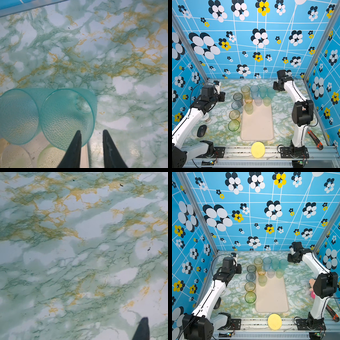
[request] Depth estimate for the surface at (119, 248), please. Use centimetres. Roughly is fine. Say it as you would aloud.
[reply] Thirty-five centimetres.
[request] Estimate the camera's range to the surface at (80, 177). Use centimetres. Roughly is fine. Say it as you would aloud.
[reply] Forty-two centimetres.
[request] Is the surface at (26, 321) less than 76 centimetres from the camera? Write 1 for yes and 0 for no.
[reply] 1
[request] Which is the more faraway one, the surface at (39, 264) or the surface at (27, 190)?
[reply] The surface at (27, 190).
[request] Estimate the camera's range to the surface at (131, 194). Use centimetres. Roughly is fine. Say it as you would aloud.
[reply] Thirty-eight centimetres.
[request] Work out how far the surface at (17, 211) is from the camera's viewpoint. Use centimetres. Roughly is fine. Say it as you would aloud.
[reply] Forty-three centimetres.
